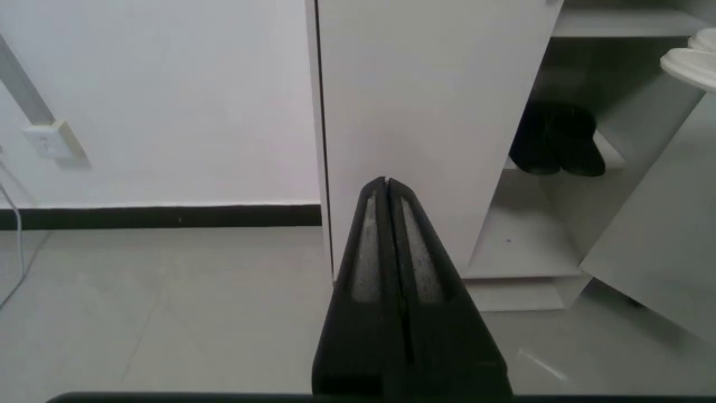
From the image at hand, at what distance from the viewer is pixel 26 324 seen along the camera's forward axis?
86.4 cm

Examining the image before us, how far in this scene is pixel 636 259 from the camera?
2.244 feet

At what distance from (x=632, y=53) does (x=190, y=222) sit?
43.04 inches

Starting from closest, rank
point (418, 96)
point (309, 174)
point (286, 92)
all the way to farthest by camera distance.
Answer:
point (418, 96), point (286, 92), point (309, 174)

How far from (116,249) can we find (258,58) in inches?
26.73

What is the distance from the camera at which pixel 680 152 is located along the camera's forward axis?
0.55m

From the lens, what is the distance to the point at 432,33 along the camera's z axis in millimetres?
426

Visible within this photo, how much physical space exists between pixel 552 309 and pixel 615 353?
0.16 metres

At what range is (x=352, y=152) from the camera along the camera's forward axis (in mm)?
537

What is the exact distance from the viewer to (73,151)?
0.86m

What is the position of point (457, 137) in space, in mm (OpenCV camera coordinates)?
(150, -99, 528)

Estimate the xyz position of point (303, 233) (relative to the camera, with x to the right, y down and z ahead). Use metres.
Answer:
(-0.144, 0.080, 1.051)

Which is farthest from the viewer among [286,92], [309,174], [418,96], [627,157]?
[309,174]

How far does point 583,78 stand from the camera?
0.79 m

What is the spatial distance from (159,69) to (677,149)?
94.6cm

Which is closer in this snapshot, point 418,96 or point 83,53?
point 418,96

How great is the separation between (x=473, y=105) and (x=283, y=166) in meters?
0.56

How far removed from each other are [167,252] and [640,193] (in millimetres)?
1087

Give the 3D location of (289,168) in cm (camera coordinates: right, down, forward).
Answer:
(-16.6, -9.5, 94.1)

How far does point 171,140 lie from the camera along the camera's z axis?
34.45 inches

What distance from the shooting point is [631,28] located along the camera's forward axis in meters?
0.50

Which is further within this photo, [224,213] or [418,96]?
[224,213]

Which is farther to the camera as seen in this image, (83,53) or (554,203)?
(554,203)
